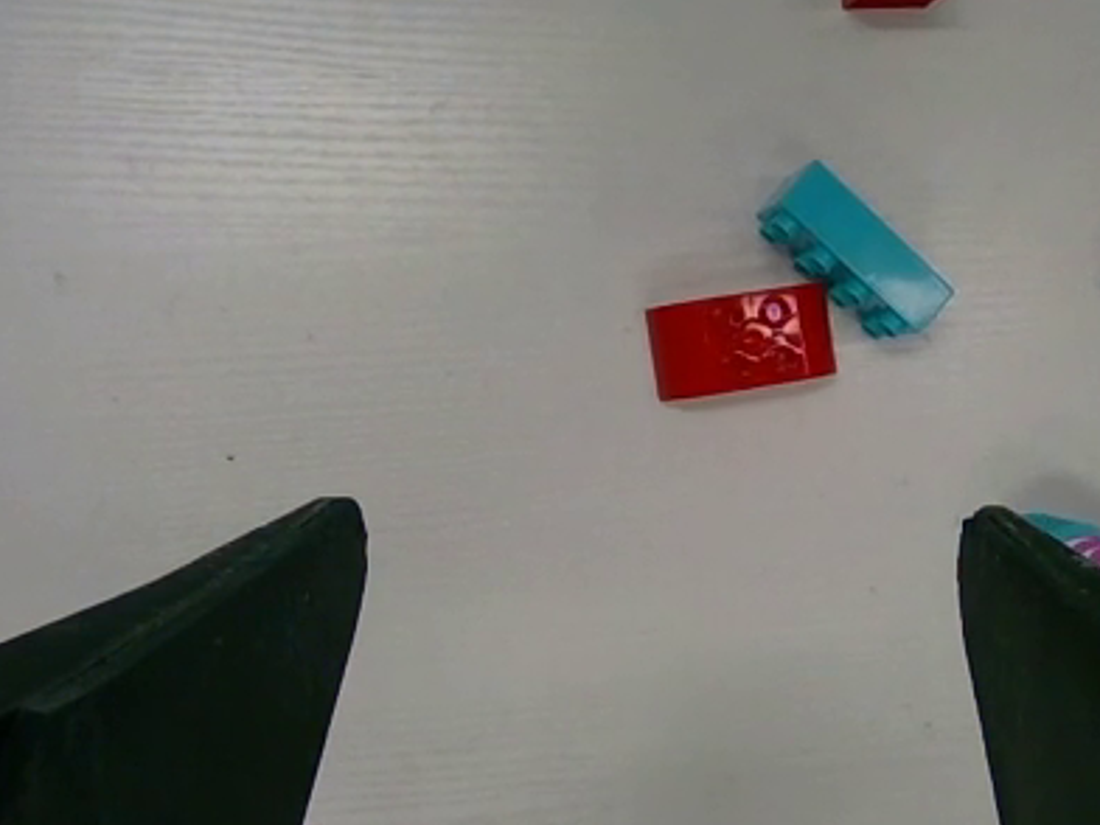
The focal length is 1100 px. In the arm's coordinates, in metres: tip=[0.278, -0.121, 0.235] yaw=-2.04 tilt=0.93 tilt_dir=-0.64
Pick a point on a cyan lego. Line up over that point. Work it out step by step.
Cyan lego: pixel (832, 237)
Where the gripper would land: (528, 472)
Offset right in the image ≈ 0.092 m
Offset up in the image ≈ 0.076 m
Image right, in the arm's axes = (cos(yaw), sin(yaw)) = (cos(-2.04), sin(-2.04)) = (-0.452, -0.892)
Image up, in the arm's axes = (-sin(yaw), cos(yaw)) = (0.892, -0.452)
Move = offset right × image right + offset up × image up = 0.092 × (-0.452, -0.892) + 0.076 × (0.892, -0.452) = (0.026, -0.116) m
Goal = tip + move = (0.278, -0.121) + (0.026, -0.116) = (0.304, -0.237) m
Length of the move = √(0.026² + (-0.116)²) = 0.119 m
Lined up already (within 0.02 m)? 0.119 ≥ 0.02, so no
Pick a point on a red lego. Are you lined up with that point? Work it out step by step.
Red lego: pixel (725, 343)
Where the gripper would land: (528, 472)
Offset right in the image ≈ 0.061 m
Offset up in the image ≈ 0.042 m
Image right, in the arm's axes = (cos(yaw), sin(yaw)) = (cos(-2.04), sin(-2.04)) = (-0.452, -0.892)
Image up, in the arm's axes = (-sin(yaw), cos(yaw)) = (0.892, -0.452)
Move = offset right × image right + offset up × image up = 0.061 × (-0.452, -0.892) + 0.042 × (0.892, -0.452) = (0.010, -0.073) m
Goal = tip + move = (0.278, -0.121) + (0.010, -0.073) = (0.288, -0.194) m
Length of the move = √(0.010² + (-0.073)²) = 0.074 m
Lined up (within 0.02 m)? 0.074 ≥ 0.02, so no
